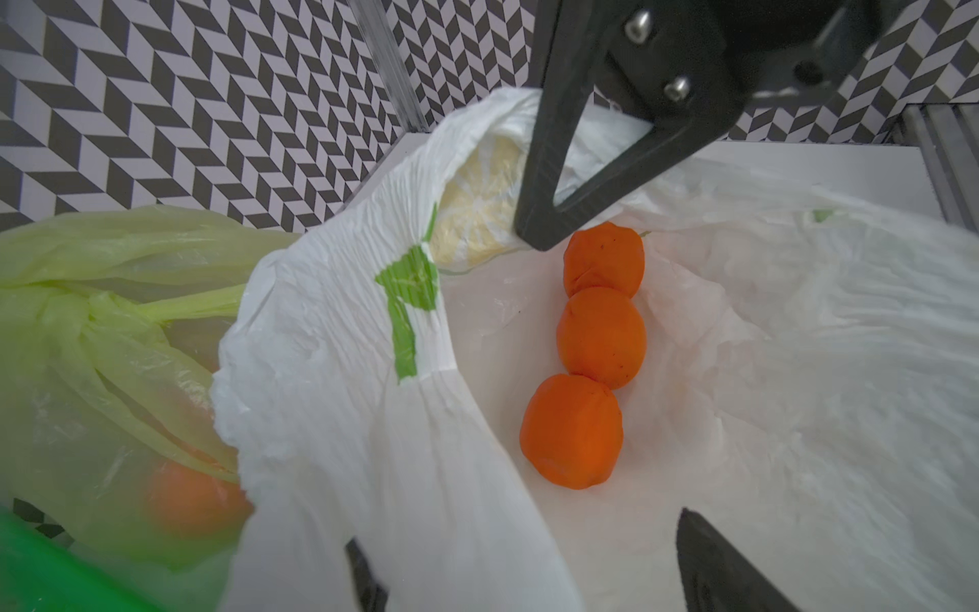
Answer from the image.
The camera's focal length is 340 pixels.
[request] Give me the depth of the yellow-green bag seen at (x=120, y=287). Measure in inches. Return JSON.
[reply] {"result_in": 7.7}
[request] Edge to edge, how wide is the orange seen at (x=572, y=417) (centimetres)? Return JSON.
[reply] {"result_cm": 6.7}
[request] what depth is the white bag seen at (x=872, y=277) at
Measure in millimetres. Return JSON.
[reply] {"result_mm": 112}
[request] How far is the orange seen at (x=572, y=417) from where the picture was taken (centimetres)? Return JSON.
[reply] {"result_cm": 22.2}
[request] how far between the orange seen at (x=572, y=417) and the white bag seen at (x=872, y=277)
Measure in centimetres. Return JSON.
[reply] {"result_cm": 15.4}
